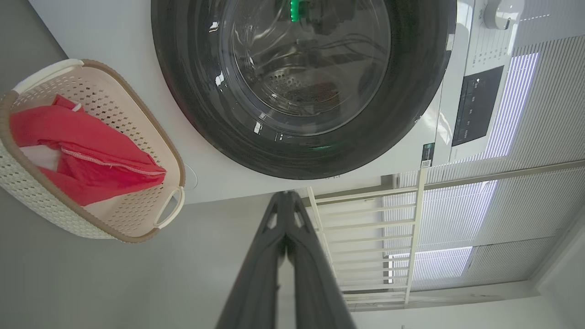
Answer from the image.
far object point x=451, y=235 vs point x=512, y=172 = Point x=451, y=235.
point x=477, y=238 range from camera = 210.3 cm.
point x=226, y=210 to point x=422, y=138 straight line = 79.4 cm.
point x=226, y=210 camera range = 98.3 cm.
point x=422, y=138 depth from viewpoint = 49.1 cm.
distance from point x=451, y=235 to point x=477, y=238 = 26.8 cm.
camera-to-point x=88, y=252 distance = 43.2 cm.
